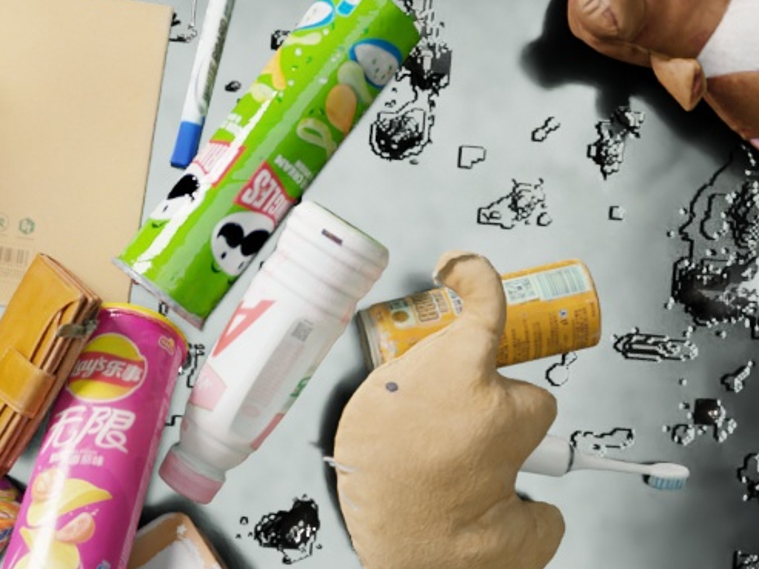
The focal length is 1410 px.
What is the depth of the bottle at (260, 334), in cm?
87.7
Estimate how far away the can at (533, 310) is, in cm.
88.9
